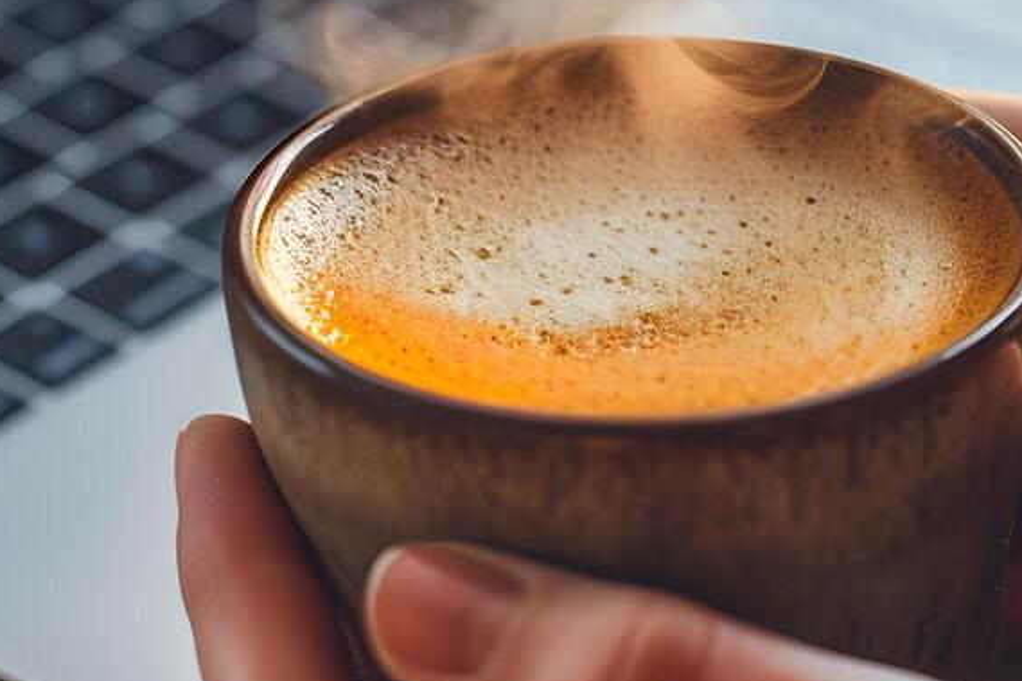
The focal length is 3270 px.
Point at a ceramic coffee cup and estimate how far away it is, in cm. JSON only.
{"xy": [739, 478], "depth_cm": 31.5}
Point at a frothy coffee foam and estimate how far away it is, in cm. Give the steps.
Location: (636, 257)
Opposite edges: (264, 257), (1015, 257)
Apparent size = 1015 - 264 = 751 px
Actual size ≈ 8.6 cm
Depth = focal length × actual size / apparent size = 3270 × 8.6 / 751 = 37.4 cm
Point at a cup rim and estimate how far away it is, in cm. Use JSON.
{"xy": [581, 421], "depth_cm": 31.0}
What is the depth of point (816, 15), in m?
0.541
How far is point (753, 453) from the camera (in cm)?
31.4
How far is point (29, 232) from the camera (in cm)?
47.6
